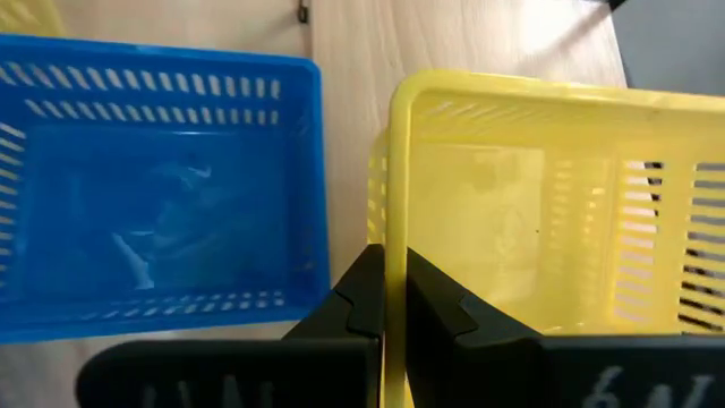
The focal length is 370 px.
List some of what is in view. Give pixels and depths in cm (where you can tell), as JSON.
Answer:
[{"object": "blue mesh-sided plastic basket", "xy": [159, 186]}, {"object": "light wooden tabletop", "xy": [339, 45], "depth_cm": 22.4}, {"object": "yellow mesh-sided plastic basket", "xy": [544, 215]}]

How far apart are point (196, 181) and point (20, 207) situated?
0.251ft

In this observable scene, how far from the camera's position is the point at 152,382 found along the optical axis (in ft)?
0.12

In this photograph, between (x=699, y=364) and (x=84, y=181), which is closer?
(x=699, y=364)

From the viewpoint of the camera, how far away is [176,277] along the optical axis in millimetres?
179

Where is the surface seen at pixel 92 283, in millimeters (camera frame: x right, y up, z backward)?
(-123, -38, -170)

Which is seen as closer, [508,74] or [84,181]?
[84,181]

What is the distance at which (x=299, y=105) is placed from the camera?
179 millimetres

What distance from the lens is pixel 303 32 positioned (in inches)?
8.67

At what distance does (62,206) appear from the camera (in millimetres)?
174

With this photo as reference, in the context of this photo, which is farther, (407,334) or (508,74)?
(508,74)

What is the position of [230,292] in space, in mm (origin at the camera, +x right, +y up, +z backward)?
(-64, -45, -183)

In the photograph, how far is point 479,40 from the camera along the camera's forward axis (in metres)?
0.25

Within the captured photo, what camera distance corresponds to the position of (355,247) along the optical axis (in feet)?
0.66

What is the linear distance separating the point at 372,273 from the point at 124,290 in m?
0.14

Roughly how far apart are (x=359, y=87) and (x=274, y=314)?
0.14 metres

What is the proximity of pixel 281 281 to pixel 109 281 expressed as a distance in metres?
0.08

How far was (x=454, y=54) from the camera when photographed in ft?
0.80
